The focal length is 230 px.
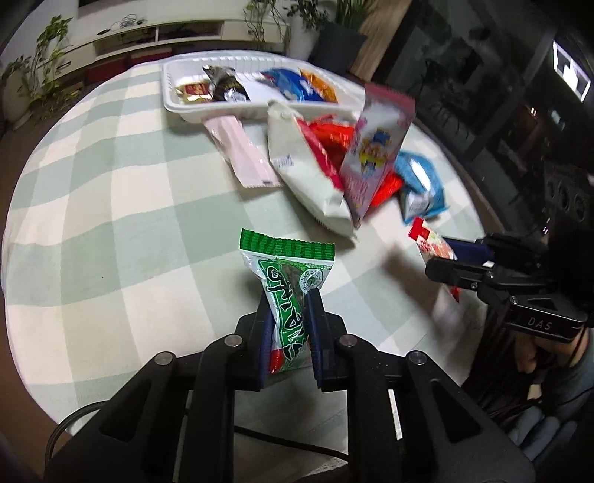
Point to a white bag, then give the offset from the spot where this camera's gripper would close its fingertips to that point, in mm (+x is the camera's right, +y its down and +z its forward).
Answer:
(308, 178), offset (15, -83, 52)

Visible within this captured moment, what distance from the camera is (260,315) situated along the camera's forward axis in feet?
0.30

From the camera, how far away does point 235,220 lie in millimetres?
176

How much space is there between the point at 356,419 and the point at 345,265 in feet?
0.47

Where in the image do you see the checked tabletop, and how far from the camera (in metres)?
[111,222], 0.141 metres

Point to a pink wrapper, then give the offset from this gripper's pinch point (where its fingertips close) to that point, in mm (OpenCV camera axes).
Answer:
(241, 156), offset (-44, -109, 65)

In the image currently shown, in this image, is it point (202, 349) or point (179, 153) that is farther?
point (179, 153)

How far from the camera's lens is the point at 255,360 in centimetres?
6.9

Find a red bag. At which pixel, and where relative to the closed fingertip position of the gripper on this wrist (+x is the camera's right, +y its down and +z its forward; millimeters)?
[334,137], offset (43, -133, 74)

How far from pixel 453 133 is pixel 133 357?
3.03m

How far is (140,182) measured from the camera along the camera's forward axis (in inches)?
6.56

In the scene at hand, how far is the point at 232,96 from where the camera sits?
8.98 inches

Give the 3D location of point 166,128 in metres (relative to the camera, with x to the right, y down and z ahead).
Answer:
(-0.139, -0.124, 0.209)

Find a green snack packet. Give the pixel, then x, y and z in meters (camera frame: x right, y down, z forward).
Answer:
[287,286], at (-0.001, 0.023, 0.109)

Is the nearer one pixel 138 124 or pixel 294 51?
pixel 138 124

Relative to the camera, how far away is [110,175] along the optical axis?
0.16 meters

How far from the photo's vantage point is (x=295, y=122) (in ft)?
0.67

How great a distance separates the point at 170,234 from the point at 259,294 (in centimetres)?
7.9

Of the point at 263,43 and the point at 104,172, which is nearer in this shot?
the point at 104,172

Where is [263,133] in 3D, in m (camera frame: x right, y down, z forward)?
(-0.031, -0.120, 0.244)

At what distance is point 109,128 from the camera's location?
185 mm

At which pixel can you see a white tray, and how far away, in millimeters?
[174, 100], 200 millimeters

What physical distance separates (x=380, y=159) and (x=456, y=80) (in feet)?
9.61
